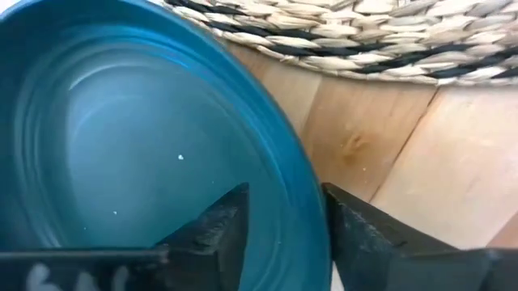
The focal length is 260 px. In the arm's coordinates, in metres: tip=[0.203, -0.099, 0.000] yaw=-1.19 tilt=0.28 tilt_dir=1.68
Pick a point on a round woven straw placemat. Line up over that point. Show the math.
Round woven straw placemat: pixel (430, 41)
Spot straight below the gripper: (286, 192)
Gap right in the image ≈ 0.047 m
Gap up in the image ≈ 0.059 m
Image right, in the arm's axes = (cos(yaw), sin(yaw)) = (cos(-1.19), sin(-1.19)) = (0.372, -0.928)
Image up, in the arm's axes = (-sin(yaw), cos(yaw)) = (0.928, 0.372)
Move = gap right · image right + gap up · image up = 0.047 · (0.372, -0.928) + 0.059 · (0.928, 0.372) = (0.072, -0.022) m
New position = tip + move = (0.203, -0.099) + (0.072, -0.022) = (0.275, -0.121) m
Length of the move = √(0.072² + (-0.022)²) = 0.075 m
Lined up to begin with (within 0.02 m)? 0.075 ≥ 0.02, so no
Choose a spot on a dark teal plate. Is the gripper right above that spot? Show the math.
Dark teal plate: pixel (142, 124)
Spot straight below the gripper: (286, 192)
Gap right in the image ≈ -0.068 m
Gap up in the image ≈ 0.026 m
Image right, in the arm's axes = (cos(yaw), sin(yaw)) = (cos(-1.19), sin(-1.19)) = (0.372, -0.928)
Image up, in the arm's axes = (-sin(yaw), cos(yaw)) = (0.928, 0.372)
Move = gap right · image right + gap up · image up = -0.068 · (0.372, -0.928) + 0.026 · (0.928, 0.372) = (-0.001, 0.073) m
New position = tip + move = (0.203, -0.099) + (-0.001, 0.073) = (0.202, -0.026) m
Length of the move = √((-0.001)² + 0.073²) = 0.073 m
Lined up (within 0.02 m)? 0.073 ≥ 0.02, so no
